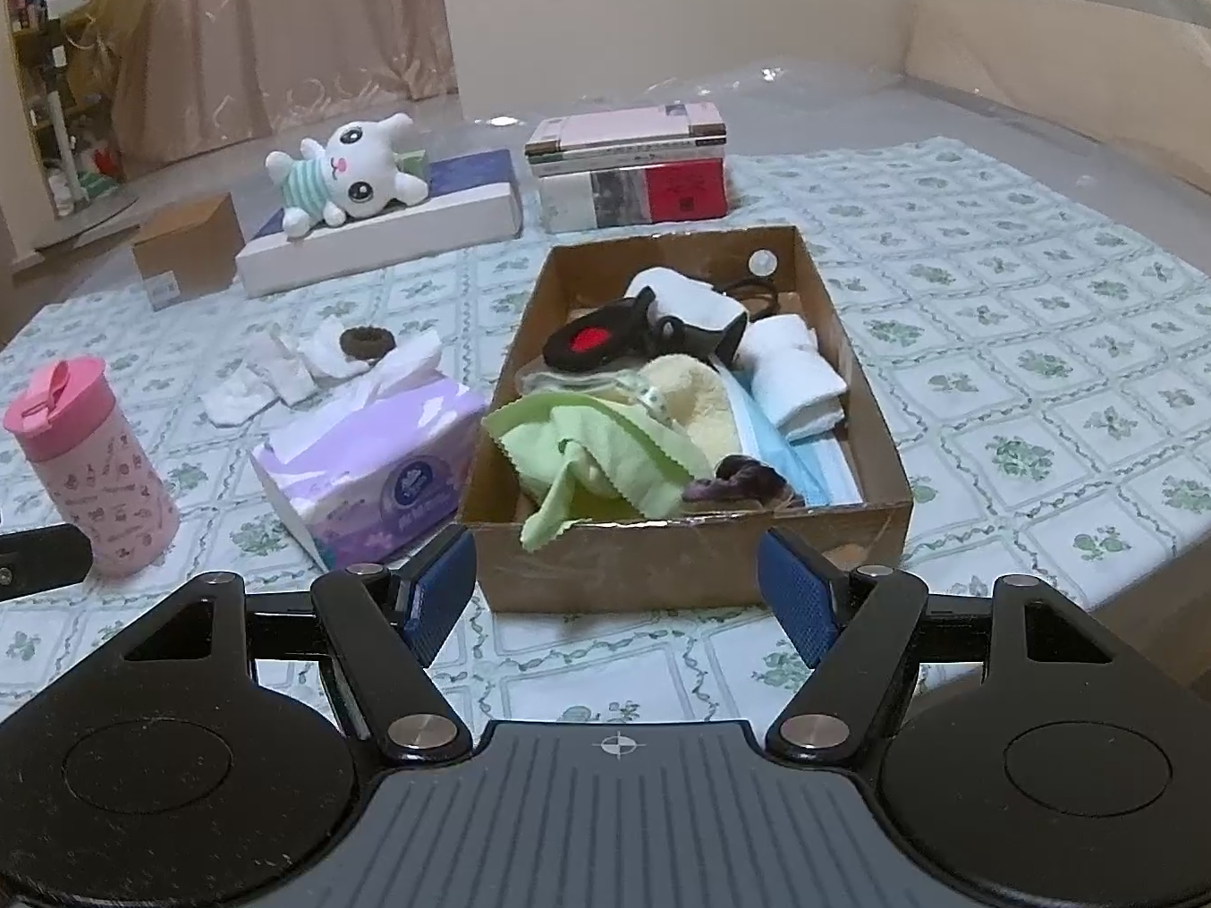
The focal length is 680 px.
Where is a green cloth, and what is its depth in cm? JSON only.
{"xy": [586, 455], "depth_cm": 31.4}
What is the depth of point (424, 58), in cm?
197.6
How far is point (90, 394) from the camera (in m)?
0.332
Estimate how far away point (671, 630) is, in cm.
30.9
